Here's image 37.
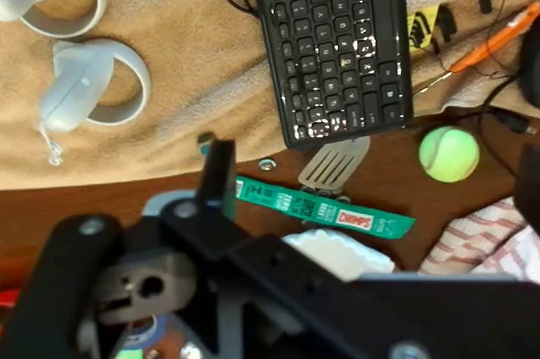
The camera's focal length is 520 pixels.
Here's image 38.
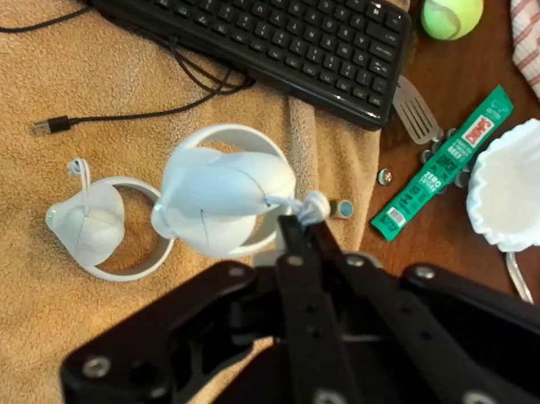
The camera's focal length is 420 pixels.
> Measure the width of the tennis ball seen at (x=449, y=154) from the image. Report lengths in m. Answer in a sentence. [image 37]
The width of the tennis ball seen at (x=449, y=154) is 0.066 m.
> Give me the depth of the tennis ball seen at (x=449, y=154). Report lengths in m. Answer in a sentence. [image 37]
Along the camera's viewing axis, the tennis ball seen at (x=449, y=154) is 0.571 m out.
